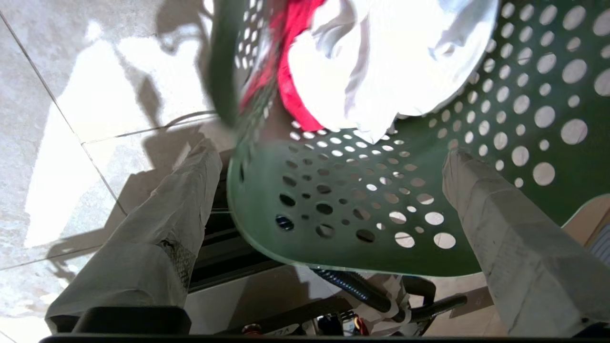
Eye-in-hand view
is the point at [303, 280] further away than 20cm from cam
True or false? True.
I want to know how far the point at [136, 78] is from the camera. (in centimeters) It's about 45.4cm away.
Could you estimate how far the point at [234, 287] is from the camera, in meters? Close to 0.385m.
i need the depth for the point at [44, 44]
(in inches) 15.7in from the camera.
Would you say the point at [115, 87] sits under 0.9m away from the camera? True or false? True.
